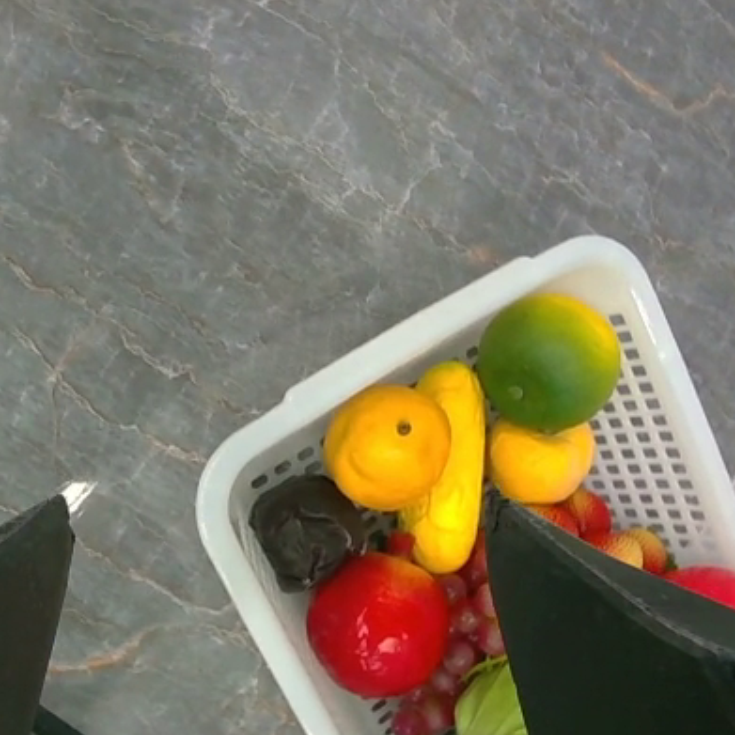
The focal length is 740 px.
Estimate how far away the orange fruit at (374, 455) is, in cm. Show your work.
Real size ≈ 6.3 cm
Opposite edges: (336, 484), (439, 407)
Size in the image = sqrt((439 - 336)^2 + (484 - 407)^2) = 129 px
Depth = focal length * real size / size in the image = 740 * 6.3 / 129 = 36.1 cm
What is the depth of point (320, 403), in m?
0.32
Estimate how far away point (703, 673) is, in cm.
7.2
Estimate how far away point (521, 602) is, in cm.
12.7
